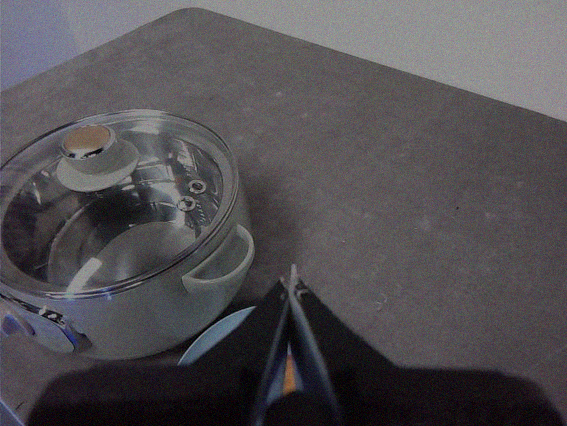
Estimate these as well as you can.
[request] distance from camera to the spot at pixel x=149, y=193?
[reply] I'd estimate 18.8 inches.
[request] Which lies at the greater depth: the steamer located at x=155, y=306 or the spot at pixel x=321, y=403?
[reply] The steamer located at x=155, y=306 lies farther out.
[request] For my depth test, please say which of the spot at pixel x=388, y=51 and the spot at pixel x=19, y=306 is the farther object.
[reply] The spot at pixel x=388, y=51 is farther.
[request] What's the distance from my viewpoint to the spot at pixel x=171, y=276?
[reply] Around 12.4 inches.
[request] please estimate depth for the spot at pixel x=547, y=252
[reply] Estimated at 19.0 inches.
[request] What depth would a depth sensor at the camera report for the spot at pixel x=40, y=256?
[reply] Its depth is about 15.9 inches.
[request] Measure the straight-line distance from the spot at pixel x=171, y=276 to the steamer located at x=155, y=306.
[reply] Straight line: 1.4 inches.
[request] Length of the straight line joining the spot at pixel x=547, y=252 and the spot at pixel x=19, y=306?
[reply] My estimate is 21.6 inches.
